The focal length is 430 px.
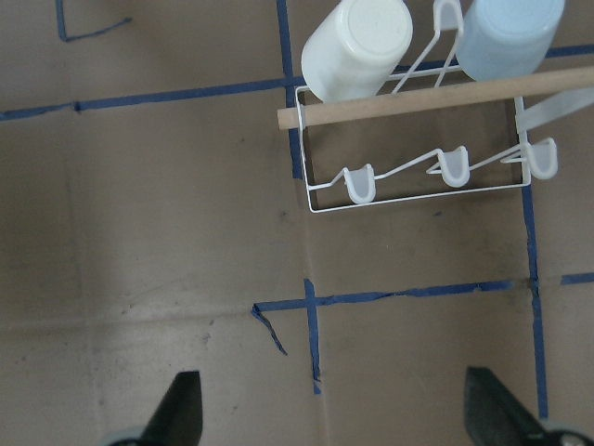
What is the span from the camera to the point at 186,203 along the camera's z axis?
1.542 ft

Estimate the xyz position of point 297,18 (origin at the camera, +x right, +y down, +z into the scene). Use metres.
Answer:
(-0.002, -0.217, 0.457)

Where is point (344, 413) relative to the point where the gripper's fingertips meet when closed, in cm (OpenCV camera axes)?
(3.8, 15.0, 31.1)

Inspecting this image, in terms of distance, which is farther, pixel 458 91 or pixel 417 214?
pixel 417 214

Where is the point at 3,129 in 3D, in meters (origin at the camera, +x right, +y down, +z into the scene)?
(-0.327, -0.103, 0.475)

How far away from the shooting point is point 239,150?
1.526 feet

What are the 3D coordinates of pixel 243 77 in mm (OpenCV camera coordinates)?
(-59, -156, 462)

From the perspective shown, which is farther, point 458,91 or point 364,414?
point 364,414

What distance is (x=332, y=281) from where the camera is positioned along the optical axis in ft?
1.53

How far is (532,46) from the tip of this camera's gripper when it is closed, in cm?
28.1

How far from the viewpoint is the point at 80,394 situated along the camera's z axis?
0.48 meters

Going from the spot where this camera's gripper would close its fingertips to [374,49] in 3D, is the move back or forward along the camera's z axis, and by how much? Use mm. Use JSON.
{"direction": "forward", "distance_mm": 143}

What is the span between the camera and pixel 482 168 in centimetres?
45.4

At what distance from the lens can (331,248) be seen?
1.525 feet

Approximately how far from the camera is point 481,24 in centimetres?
30.7

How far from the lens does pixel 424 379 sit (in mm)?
466

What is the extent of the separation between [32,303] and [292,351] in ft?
0.97

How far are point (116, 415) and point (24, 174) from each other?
28.8 cm

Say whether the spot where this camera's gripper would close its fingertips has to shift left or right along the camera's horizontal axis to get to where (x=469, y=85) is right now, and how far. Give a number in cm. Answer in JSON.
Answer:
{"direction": "right", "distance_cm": 10.0}

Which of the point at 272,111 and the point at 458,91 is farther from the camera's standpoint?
the point at 272,111

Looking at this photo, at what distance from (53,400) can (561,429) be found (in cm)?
56.1

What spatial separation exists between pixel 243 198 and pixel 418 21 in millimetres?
261

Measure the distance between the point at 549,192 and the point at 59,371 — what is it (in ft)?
1.87

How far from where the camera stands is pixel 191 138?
467 millimetres

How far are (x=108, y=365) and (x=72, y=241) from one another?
5.66 inches
